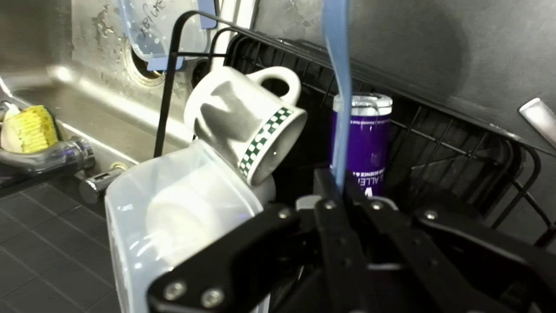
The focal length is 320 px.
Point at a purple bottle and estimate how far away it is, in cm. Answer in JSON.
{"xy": [371, 104], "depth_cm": 24.9}
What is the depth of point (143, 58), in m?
0.593
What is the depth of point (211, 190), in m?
0.256
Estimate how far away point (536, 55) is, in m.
0.271
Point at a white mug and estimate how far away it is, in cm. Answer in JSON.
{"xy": [248, 122], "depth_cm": 25.4}
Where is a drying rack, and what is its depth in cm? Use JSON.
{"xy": [456, 166], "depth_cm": 29.3}
